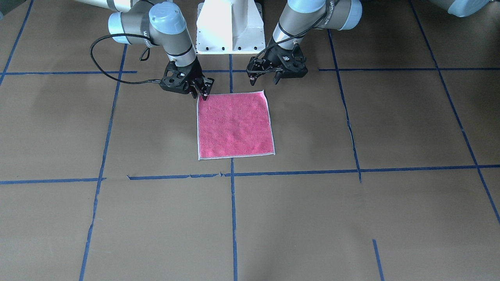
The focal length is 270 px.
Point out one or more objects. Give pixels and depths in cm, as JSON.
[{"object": "white mounting post", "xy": [223, 26], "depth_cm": 100.4}]
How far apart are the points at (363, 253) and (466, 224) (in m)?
0.340
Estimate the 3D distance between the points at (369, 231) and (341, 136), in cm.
30.6
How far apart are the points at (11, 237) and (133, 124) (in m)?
0.443
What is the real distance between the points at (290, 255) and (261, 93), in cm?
53.5
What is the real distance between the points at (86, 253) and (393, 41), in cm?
129.7
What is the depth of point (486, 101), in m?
0.997
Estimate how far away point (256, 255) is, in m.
0.746
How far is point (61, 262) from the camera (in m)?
0.719
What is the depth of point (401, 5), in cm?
118.7
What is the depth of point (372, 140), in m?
0.906
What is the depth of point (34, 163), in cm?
82.3
